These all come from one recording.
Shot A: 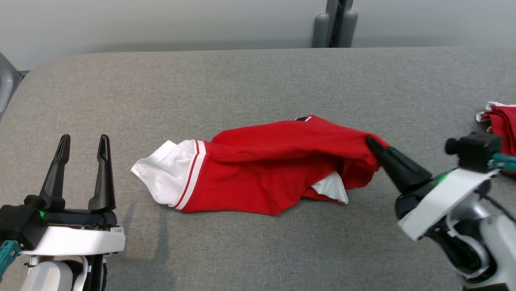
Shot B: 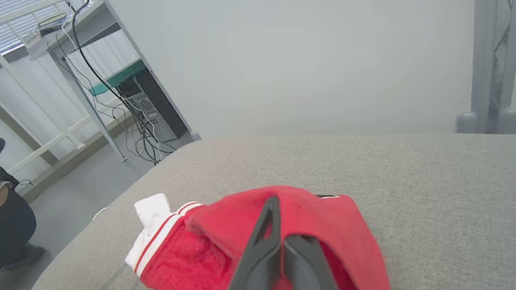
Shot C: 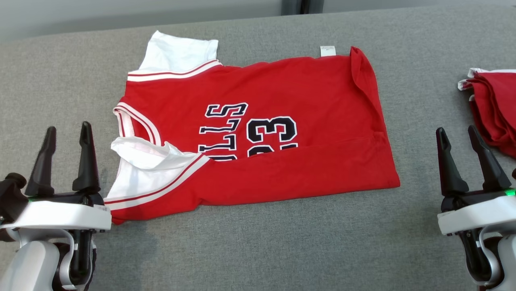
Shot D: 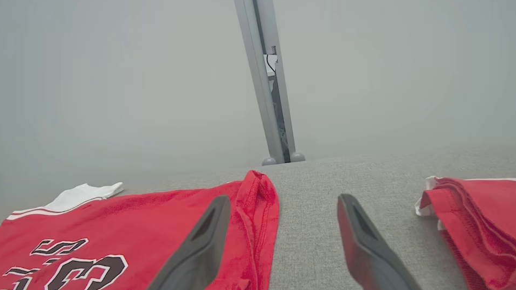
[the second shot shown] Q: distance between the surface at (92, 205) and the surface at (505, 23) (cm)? Around 198.1 cm
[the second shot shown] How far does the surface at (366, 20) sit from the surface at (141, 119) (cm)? Around 156.4 cm
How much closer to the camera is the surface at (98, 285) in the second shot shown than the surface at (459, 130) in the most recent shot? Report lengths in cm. 24.0 cm
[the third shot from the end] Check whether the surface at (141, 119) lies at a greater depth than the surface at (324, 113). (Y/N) Y
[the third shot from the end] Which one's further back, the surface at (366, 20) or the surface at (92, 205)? The surface at (92, 205)
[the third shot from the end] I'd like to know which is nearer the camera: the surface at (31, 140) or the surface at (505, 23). The surface at (505, 23)
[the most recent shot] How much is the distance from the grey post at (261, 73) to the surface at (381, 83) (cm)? Around 27.7 cm
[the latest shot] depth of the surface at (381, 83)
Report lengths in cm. Around 60.8 cm
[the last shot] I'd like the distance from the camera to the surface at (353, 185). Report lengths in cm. Around 30.9 cm
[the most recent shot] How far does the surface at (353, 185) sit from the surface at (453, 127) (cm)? Around 48.6 cm
